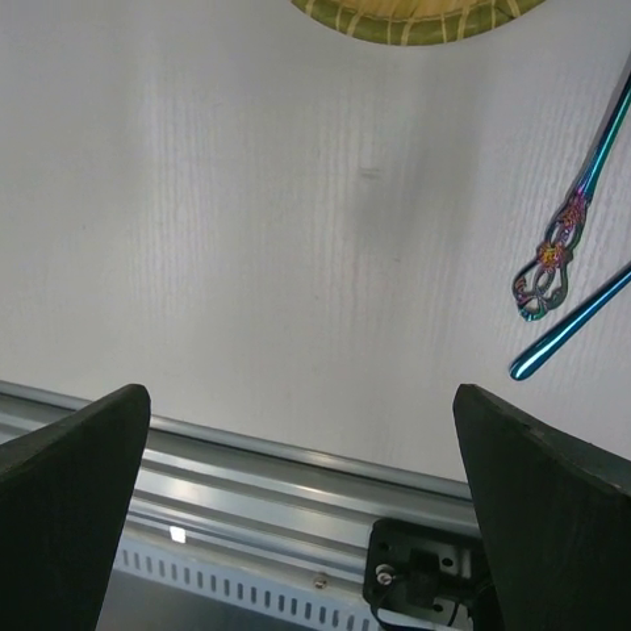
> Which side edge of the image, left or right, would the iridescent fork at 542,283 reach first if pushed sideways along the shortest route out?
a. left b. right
b.
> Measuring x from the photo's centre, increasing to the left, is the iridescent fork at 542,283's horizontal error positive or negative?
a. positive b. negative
b.
